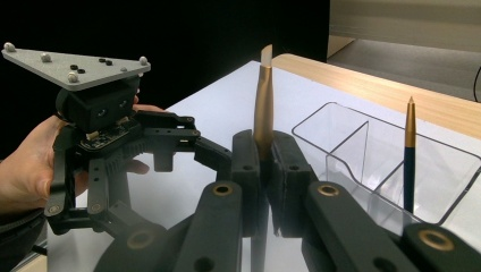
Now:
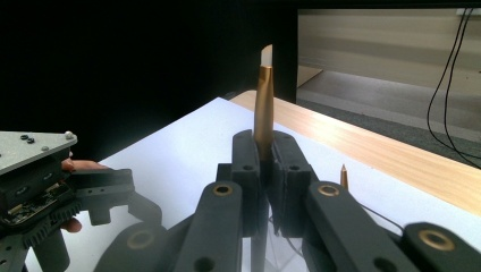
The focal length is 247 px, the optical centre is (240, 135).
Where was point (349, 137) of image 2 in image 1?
[396, 94]
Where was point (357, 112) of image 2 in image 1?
hidden
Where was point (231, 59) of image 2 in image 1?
[260, 27]
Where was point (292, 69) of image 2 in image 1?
[322, 38]
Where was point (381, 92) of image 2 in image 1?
[419, 61]
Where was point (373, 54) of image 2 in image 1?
[414, 18]
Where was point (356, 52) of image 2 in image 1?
[394, 17]
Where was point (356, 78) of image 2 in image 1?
[391, 48]
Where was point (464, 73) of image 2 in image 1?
out of view
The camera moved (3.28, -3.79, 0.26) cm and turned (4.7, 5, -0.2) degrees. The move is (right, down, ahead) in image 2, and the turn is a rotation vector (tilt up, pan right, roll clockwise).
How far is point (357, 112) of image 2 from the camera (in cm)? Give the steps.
Same point in image 1: hidden, so can't triangulate
Estimated depth ≈ 157.6 cm
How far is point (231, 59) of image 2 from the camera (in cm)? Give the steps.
Same point in image 1: (260, 27)
Lens distortion: small
With the camera's turn undone = (260, 27) rotated by (-4.7, -5, 0.2) degrees = (238, 51)
Parallax in y = 51 − 59 = -8 px, too small to triangulate
Estimated depth ≈ 107.6 cm
